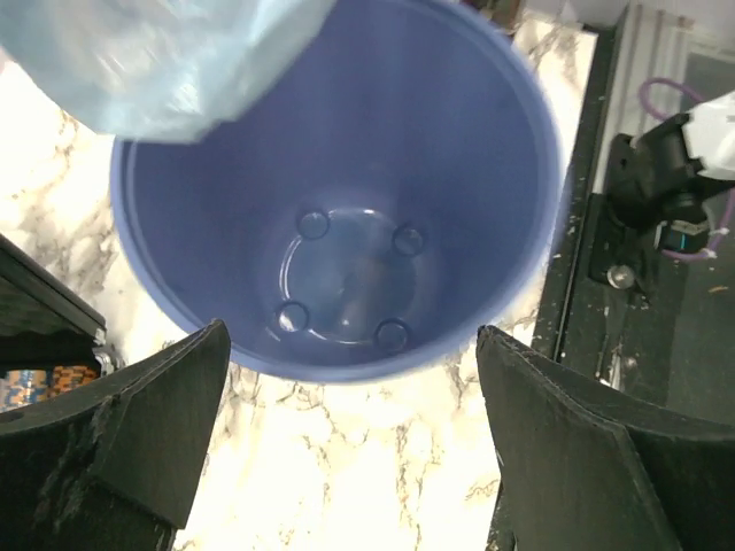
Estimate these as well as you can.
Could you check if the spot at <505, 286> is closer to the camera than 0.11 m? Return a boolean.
False
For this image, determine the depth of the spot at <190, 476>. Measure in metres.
0.119
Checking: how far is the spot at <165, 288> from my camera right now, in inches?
8.8
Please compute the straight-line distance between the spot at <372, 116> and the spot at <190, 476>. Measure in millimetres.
307
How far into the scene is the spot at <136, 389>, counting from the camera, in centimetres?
9.2
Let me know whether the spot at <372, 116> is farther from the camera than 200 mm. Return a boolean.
True
